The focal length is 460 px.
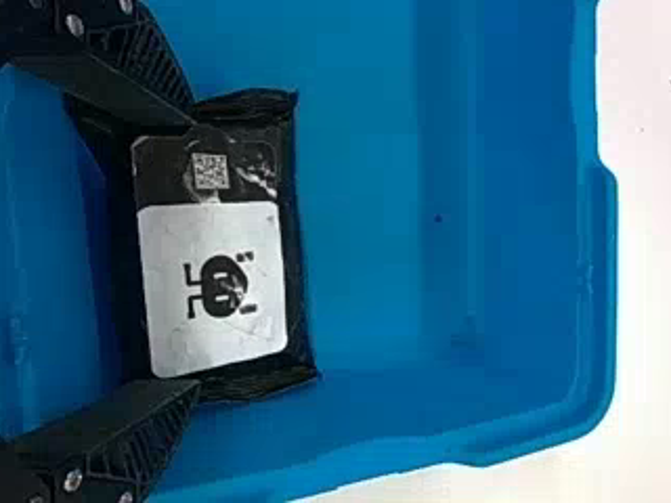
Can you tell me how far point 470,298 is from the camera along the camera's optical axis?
25.4 cm

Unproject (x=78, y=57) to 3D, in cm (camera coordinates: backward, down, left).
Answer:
(-12.3, -5.1, 6.7)

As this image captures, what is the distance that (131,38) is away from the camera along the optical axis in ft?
0.438

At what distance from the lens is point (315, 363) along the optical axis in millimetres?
229

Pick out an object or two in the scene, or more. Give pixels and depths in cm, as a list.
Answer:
- black packet (212, 288): 18.3 cm

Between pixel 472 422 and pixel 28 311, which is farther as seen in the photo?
pixel 472 422

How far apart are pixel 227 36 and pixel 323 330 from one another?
0.146 metres

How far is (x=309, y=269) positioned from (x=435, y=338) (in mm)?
82

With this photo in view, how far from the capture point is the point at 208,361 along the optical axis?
0.185 meters

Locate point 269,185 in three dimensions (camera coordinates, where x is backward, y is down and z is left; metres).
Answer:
(-0.195, -0.028, 0.028)

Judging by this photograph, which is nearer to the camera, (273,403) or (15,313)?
(15,313)

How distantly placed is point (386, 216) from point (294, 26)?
10.4cm

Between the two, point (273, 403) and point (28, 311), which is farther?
point (273, 403)

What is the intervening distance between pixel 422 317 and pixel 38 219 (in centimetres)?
17.8

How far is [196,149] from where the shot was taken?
6.94 inches

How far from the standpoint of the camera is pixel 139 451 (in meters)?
0.130

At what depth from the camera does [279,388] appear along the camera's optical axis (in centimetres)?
21.0

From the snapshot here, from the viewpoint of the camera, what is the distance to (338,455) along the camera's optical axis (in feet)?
0.560
